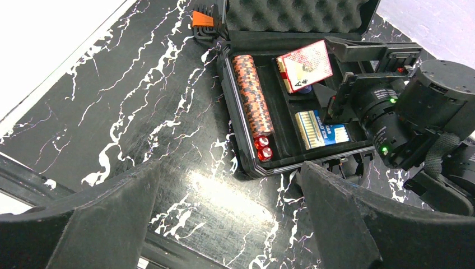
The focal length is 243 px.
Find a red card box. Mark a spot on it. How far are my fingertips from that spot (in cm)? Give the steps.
Where the fingertips would meet: at (228, 165), depth ≈ 14.9 cm
Red card box: at (305, 66), depth ≈ 41.7 cm
Forward = object depth − fingertip depth = 41.7 − 14.9 = 26.8 cm
Right of the fingertips ≈ 12.9 cm
Down from the fingertips ≈ -14.0 cm
Total distance = √(forward² + right² + down²) = √(26.8² + 12.9² + (-14.0)²) = 32.9 cm
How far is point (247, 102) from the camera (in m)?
0.377
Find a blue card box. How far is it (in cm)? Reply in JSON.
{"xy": [322, 128], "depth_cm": 41.6}
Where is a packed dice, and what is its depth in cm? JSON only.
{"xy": [264, 149], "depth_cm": 37.9}
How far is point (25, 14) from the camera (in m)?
0.347
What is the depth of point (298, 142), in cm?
40.3
